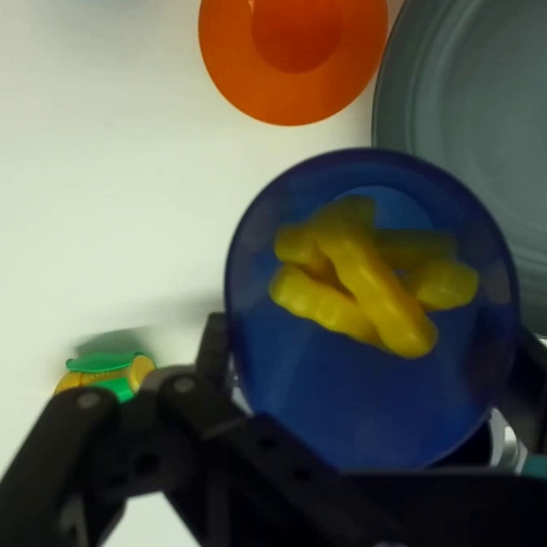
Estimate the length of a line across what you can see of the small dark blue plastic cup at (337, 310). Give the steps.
Physical size ~ 7.2 cm
Edges: (227, 314), (517, 304)
Apparent size = sqrt((517 - 227)**2 + (314 - 304)**2) = 290 px
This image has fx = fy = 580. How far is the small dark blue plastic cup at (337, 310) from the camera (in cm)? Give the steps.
Distance = focal length * physical size / apparent size = 580 * 7.2 / 290 = 14.4 cm
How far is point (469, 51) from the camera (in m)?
0.301
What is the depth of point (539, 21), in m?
0.291
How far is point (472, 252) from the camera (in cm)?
14.8
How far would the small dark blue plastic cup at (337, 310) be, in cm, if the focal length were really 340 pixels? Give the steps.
Distance = focal length * physical size / apparent size = 340 * 7.2 / 290 = 8.4 cm
